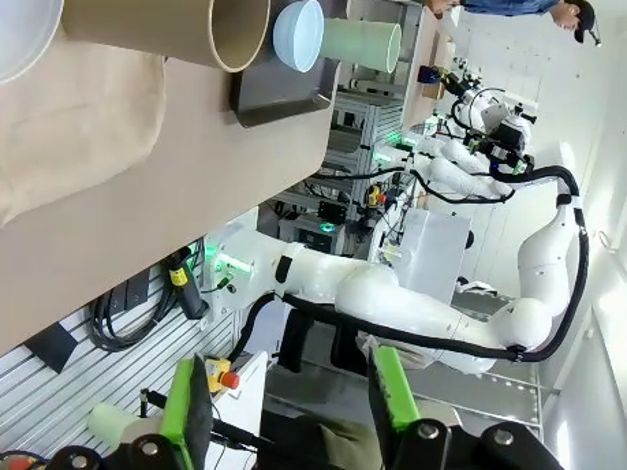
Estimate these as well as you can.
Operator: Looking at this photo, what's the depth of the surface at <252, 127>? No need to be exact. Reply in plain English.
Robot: The camera sees the surface at <252, 127> at a depth of 76 cm.
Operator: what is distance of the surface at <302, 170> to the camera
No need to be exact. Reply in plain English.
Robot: The surface at <302, 170> appears at a camera distance of 102 cm.
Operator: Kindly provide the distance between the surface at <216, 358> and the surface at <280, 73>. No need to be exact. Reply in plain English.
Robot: A string stretched from the surface at <216, 358> to the surface at <280, 73> would measure 72 cm.
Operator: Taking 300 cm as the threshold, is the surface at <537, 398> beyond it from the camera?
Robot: Yes
